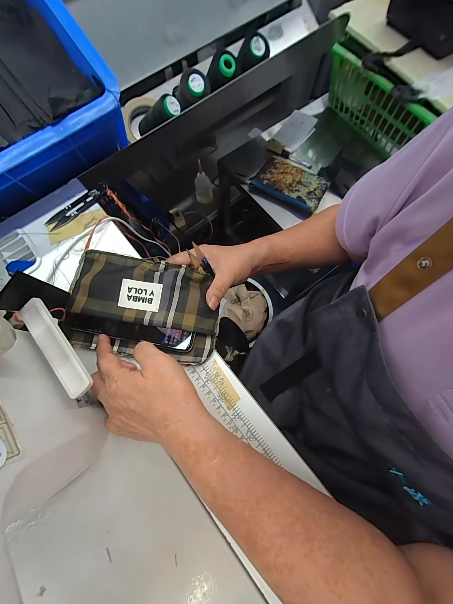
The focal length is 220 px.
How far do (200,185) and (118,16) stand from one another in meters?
0.44

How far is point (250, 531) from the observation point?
0.523 ft

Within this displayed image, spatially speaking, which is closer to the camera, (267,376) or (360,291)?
(360,291)

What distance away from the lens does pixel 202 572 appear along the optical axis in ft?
0.71

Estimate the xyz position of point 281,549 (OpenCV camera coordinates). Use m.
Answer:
(0.038, 0.170, 0.154)

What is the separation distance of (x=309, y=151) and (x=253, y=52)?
38.9cm

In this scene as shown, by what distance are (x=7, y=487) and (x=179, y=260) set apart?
24.0cm

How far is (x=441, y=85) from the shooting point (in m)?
0.54

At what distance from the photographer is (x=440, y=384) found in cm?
18.7

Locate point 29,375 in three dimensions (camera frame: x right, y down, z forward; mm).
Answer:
(-168, 63, 191)

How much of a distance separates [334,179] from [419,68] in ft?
0.93

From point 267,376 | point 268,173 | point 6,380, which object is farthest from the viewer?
point 268,173

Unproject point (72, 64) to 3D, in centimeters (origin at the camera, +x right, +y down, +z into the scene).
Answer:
(-21.4, -33.0, 31.2)

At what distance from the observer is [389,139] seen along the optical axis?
639 mm

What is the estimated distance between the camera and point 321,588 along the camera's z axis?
14.6cm

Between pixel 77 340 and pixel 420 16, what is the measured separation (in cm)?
95.8

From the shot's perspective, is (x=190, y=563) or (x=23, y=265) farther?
(x=23, y=265)

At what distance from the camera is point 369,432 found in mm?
229

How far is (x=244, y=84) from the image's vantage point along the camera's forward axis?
1.452 feet

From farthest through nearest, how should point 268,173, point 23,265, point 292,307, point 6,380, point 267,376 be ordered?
point 268,173 → point 292,307 → point 267,376 → point 23,265 → point 6,380

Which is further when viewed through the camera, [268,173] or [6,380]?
[268,173]

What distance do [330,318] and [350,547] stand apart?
19.3cm

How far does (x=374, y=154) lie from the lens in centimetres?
70.0
